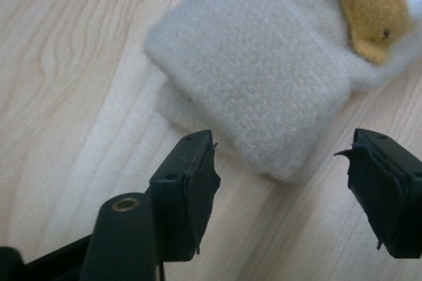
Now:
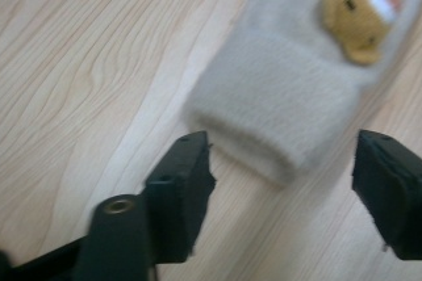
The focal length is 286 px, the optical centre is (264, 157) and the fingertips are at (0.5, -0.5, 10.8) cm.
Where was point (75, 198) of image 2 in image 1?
[35, 217]
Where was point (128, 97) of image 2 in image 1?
[89, 88]
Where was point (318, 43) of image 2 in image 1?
[320, 12]
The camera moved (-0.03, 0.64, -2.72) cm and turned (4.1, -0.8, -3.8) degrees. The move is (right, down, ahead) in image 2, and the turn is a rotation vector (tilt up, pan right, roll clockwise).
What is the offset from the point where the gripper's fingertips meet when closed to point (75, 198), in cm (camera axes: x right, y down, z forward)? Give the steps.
Match in image 1: (35, 217)
Lens distortion: small
With the camera's turn undone = (35, 217) rotated by (-4.1, 0.8, 3.8) degrees = (34, 223)
Disparity in x = 34 - 75 = -41 px
Pixels from centre = 34 - 264 = -230 px
Depth = (focal length · move right - pixels from centre · move ahead) / disparity = (286 · (-0.03) - (-230) · (-2.72)) / (-41) = (-8.58 - 625.6) / (-41) = -634.18 / (-41) = 15.5 cm
Right of the camera = (x - centre x) · depth / focal length = (75 - 264) · 15.5 / 286 = -10.2 cm
Down from the camera = (y - centre y) · depth / focal length = (198 - 157) · 15.5 / 286 = 2.2 cm
Offset = (right, down, depth) - fingertips = (-10.2, 2.2, 15.5) - (0.5, -0.5, 10.8) = (-10.7, 2.7, 4.7) cm
Is that point where the fingertips would close? no
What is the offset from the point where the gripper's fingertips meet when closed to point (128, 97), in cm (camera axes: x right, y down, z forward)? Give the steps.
Match in image 1: (89, 88)
Lens distortion: small
With the camera's turn undone = (89, 88) rotated by (-4.1, 0.8, 3.8) degrees = (101, 99)
Disparity in x = 101 - 128 = -27 px
Pixels from centre = 101 - 264 = -163 px
Depth = (focal length · move right - pixels from centre · move ahead) / disparity = (286 · (-0.03) - (-163) · (-2.72)) / (-27) = (-8.58 - 443.36) / (-27) = -451.94 / (-27) = 16.7 cm
Right of the camera = (x - centre x) · depth / focal length = (128 - 264) · 16.7 / 286 = -7.9 cm
Down from the camera = (y - centre y) · depth / focal length = (97 - 157) · 16.7 / 286 = -3.5 cm
Offset = (right, down, depth) - fingertips = (-7.9, -3.5, 16.7) - (0.5, -0.5, 10.8) = (-8.4, -3.0, 5.9) cm
Is that point where the fingertips would close? no
